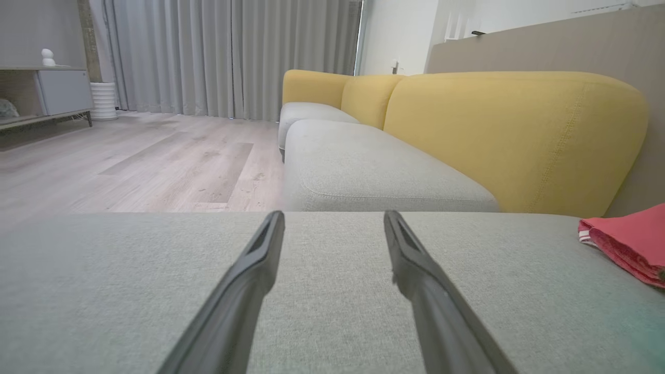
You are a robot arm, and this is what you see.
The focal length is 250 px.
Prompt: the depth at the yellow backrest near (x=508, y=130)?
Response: 0.71 meters.

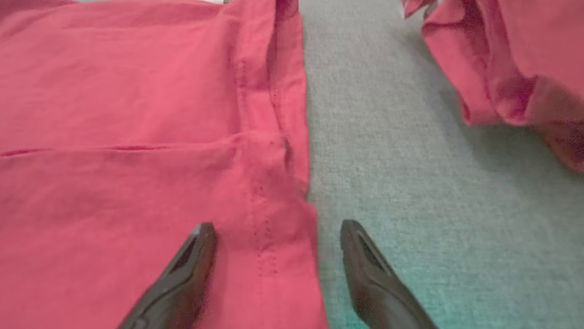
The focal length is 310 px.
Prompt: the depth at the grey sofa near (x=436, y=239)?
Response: 0.11 meters.

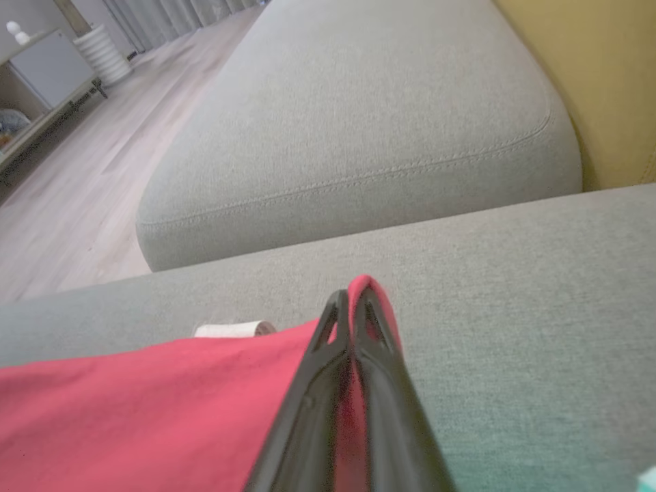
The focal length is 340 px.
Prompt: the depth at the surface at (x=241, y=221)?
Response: 0.40 meters.

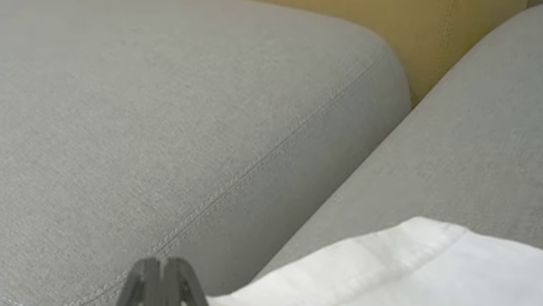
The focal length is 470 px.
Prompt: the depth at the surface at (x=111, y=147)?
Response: 0.42 meters.

